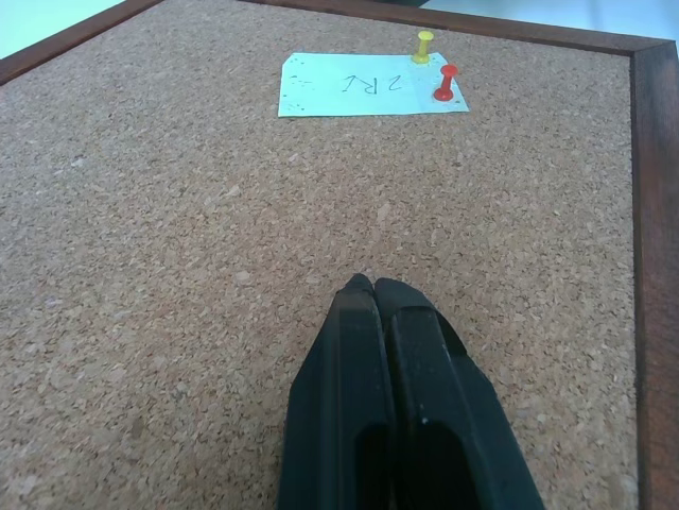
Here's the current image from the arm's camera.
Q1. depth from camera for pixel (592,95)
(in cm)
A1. around 17.2 centimeters

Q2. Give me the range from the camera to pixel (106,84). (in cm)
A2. around 18.6 centimeters

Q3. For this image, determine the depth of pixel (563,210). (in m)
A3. around 0.127 meters

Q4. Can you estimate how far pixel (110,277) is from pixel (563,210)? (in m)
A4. around 0.134 meters

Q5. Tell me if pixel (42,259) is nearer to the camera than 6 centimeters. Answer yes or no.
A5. no

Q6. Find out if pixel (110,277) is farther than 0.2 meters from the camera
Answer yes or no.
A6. no

